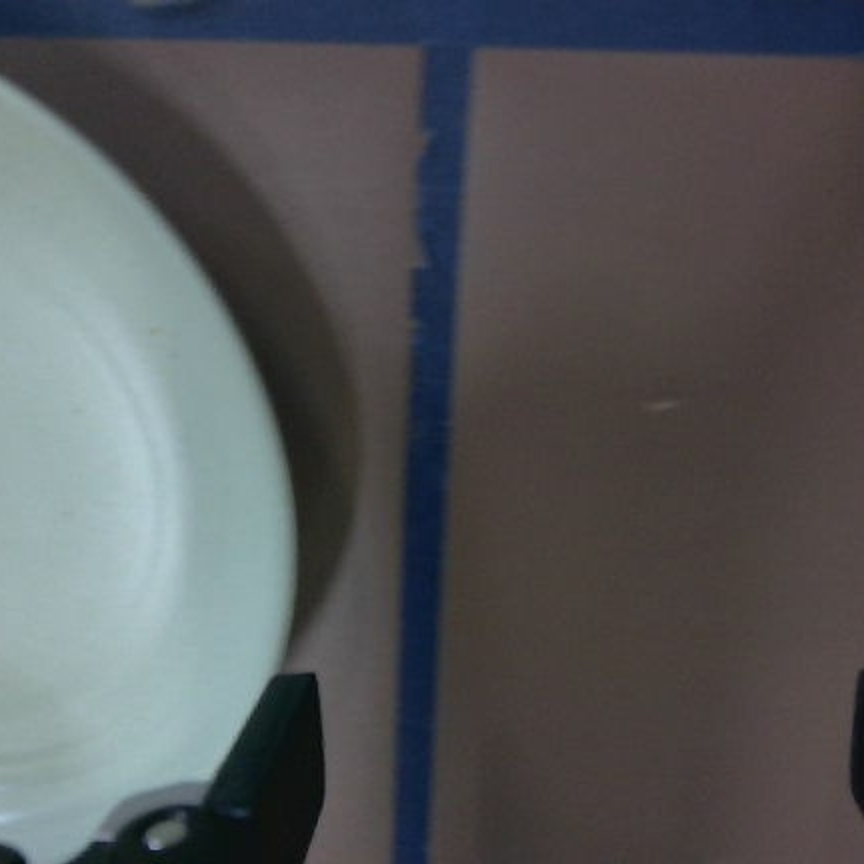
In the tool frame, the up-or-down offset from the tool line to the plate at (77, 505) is 2.1cm up.
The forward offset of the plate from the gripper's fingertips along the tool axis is 5.5cm.
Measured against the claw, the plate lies left.
